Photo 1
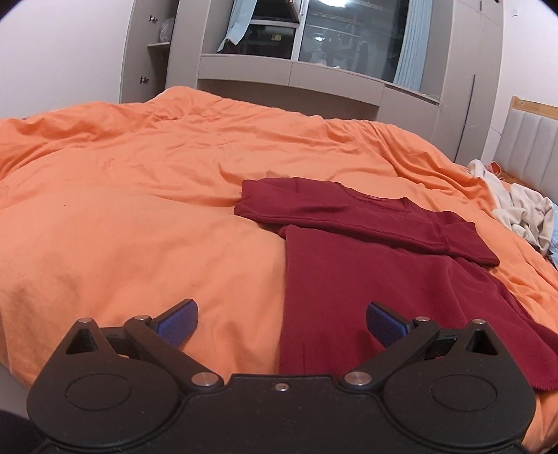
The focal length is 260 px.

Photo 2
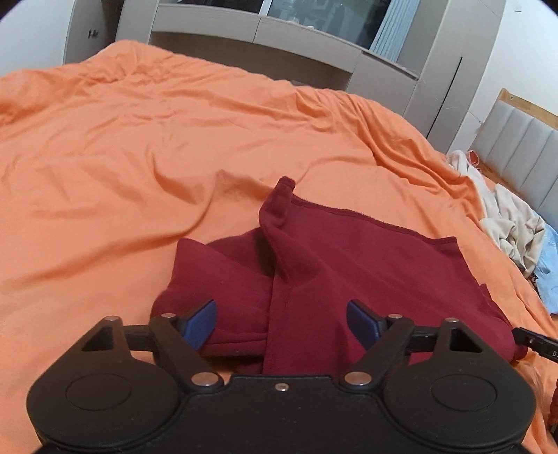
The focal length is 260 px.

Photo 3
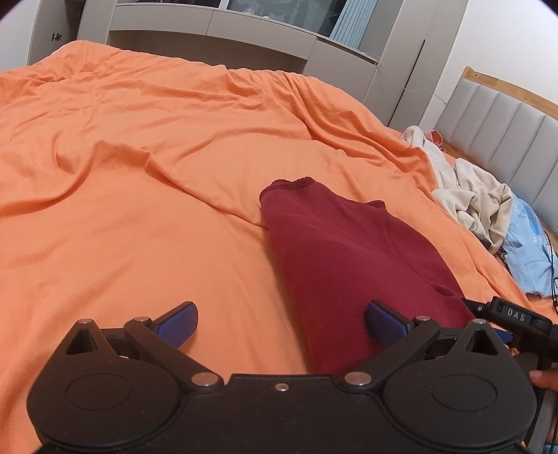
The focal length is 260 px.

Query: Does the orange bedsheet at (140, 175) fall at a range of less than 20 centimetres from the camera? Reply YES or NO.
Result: NO
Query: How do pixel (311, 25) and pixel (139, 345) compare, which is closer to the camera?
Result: pixel (139, 345)
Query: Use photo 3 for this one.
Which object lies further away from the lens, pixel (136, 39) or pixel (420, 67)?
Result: pixel (420, 67)
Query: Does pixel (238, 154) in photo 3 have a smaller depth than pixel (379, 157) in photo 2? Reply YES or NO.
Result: YES
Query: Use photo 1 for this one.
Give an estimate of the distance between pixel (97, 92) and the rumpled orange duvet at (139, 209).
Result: 182.7 centimetres
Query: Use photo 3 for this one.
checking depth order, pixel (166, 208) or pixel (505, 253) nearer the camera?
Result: pixel (166, 208)
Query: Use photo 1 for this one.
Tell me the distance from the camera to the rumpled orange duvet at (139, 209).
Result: 21.1 centimetres
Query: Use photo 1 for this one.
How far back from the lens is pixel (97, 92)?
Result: 122.7 centimetres
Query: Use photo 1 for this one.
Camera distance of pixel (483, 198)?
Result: 73.6 centimetres
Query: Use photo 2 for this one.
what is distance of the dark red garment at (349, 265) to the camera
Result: 28.5 centimetres
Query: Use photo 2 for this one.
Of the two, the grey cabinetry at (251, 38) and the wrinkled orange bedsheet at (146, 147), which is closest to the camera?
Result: the wrinkled orange bedsheet
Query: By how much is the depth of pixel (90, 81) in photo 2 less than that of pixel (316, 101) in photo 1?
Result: 122.8 centimetres
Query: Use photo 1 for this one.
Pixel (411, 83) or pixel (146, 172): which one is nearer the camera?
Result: pixel (146, 172)
